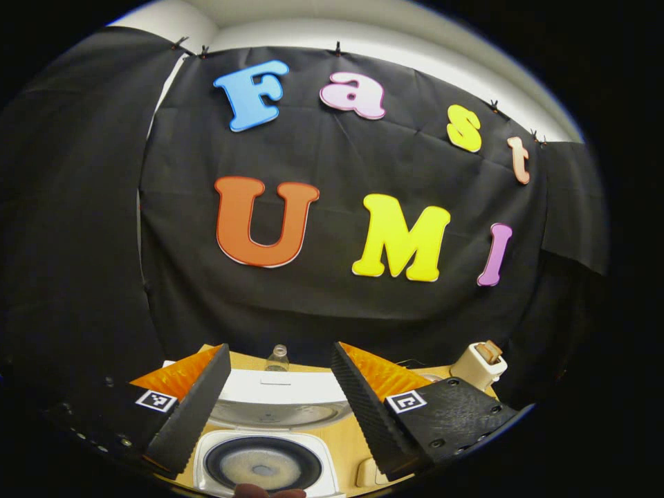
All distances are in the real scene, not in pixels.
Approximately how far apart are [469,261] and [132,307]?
1242mm

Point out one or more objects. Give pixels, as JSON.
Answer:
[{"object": "rice cooker", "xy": [263, 467]}]

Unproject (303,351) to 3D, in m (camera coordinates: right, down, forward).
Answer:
(-0.091, 0.425, 0.728)

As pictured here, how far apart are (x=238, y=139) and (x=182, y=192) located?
0.860 ft

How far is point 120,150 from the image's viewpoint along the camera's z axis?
1.145ft

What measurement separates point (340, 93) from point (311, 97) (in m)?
0.100

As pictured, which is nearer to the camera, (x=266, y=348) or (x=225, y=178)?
(x=225, y=178)

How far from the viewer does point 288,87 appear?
531 mm

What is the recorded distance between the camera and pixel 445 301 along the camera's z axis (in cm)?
75.1

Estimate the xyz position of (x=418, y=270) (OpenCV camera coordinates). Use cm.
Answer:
(30.6, 8.1, 73.4)

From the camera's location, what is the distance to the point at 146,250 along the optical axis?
54.0 cm

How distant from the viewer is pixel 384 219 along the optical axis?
0.683 m

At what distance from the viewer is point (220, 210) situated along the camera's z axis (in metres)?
0.594

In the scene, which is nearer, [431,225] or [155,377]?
[155,377]

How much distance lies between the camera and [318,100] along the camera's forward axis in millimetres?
562

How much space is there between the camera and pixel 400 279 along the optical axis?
0.739 meters

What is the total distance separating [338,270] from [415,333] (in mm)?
450
